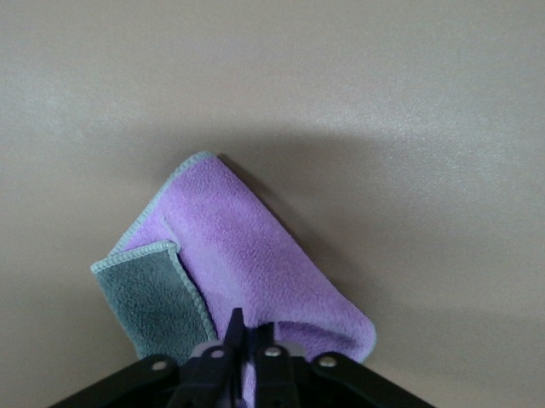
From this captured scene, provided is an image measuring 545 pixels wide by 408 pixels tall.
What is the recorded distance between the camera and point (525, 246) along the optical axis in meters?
0.164

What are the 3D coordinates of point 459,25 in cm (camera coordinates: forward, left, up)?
(15.5, -8.8, 8.6)

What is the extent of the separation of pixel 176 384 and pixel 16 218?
18.5cm

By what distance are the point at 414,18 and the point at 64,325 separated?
0.922ft

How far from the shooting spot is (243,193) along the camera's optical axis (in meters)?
0.169

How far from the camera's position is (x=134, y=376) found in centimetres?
10.4

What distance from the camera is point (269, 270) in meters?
0.145

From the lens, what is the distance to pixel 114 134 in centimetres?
19.6

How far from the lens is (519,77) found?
154 mm

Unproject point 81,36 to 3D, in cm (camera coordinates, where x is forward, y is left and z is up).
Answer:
(19.1, 11.3, 9.9)

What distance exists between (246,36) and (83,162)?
0.125 m

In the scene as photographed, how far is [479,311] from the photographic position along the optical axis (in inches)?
6.82

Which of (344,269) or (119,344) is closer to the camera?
(344,269)

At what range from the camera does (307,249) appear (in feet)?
0.610

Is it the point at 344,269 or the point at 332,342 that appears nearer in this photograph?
the point at 332,342

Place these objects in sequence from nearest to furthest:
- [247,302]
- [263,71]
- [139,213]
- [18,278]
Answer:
[247,302]
[263,71]
[139,213]
[18,278]

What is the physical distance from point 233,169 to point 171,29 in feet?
0.277

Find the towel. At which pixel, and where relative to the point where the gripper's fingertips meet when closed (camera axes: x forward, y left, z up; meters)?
(248, 264), offset (-0.016, 0.001, 0.033)
